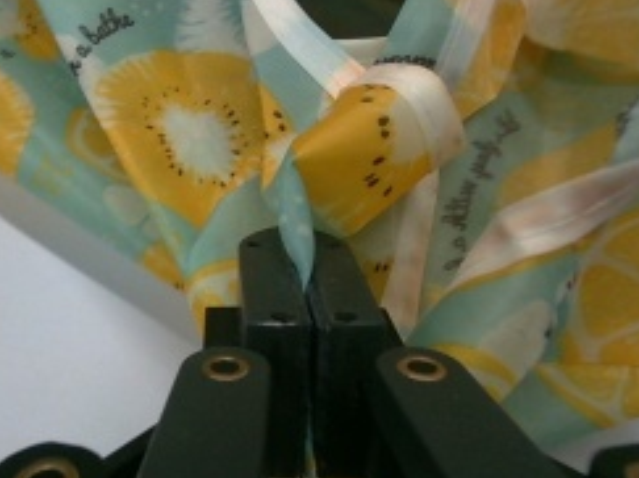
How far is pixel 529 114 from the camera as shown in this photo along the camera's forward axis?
5.51 inches

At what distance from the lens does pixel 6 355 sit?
5.60 inches

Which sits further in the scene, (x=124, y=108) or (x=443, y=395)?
(x=124, y=108)

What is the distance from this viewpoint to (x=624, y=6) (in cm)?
14.0

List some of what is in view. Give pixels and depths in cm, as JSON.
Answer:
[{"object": "cloth", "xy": [366, 148], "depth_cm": 9.3}]

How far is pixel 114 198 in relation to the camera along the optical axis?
0.149 m

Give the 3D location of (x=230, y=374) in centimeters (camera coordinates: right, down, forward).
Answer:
(-1.1, 1.7, 7.0)

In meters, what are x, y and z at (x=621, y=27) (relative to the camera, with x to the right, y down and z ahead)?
(0.069, -0.049, 0.142)

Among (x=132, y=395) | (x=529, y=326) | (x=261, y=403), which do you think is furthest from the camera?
(x=132, y=395)

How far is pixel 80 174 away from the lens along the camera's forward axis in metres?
0.151

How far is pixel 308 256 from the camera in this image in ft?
0.309

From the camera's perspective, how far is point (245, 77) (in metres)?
0.148

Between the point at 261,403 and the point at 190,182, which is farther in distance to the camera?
the point at 190,182

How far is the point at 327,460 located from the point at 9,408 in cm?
9.7

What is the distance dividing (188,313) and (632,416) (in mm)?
103

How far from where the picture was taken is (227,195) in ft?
0.443

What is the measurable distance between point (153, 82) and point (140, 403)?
8.3 centimetres
